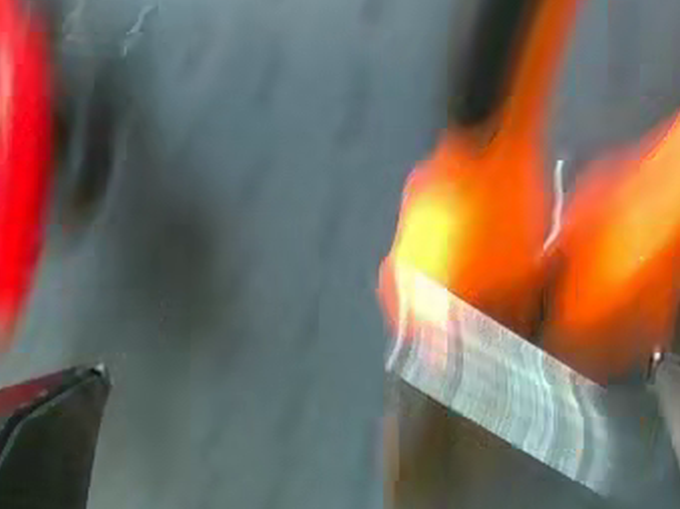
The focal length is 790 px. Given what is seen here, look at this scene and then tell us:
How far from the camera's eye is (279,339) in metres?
0.207

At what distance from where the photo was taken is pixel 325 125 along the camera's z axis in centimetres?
18.8

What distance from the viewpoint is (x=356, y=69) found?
0.593 ft

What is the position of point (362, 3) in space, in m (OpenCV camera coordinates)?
(0.005, -0.054, 0.177)

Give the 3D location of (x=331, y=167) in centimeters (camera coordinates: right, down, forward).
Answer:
(-0.2, -2.0, 18.9)

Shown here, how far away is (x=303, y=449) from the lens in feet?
0.687

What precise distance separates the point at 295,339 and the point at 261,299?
0.015 meters

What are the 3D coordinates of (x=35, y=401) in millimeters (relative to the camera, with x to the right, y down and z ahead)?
(-33, 16, 82)

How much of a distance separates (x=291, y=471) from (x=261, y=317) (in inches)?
1.73

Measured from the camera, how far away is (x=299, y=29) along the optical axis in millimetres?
189

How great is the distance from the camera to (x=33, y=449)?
78 millimetres

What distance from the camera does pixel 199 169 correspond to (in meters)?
0.215

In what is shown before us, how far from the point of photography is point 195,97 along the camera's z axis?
8.35 inches

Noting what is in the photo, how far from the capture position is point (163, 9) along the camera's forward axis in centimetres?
21.5
